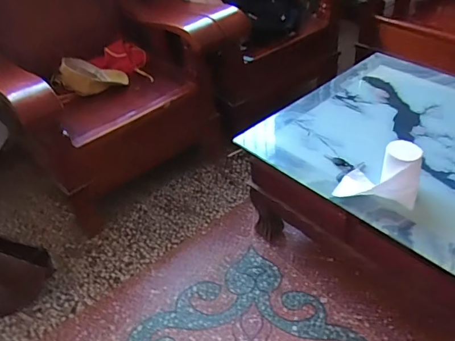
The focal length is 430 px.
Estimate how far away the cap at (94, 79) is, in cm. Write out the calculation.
Opposite edges: (60, 64), (129, 84)
True size ≈ 28.1 cm
Size in pixels = √((129 - 60)² + (84 - 64)²) = 72 px
Distance = focal length × true size / size in pixels = 430 × 28.1 / 72 = 167.8 cm
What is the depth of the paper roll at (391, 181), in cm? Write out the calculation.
Opposite edges: (332, 191), (414, 205)
True size ≈ 21.5 cm
Size in pixels = √((414 - 332)² + (205 - 191)²) = 83 px
Distance = focal length × true size / size in pixels = 430 × 21.5 / 83 = 111.4 cm
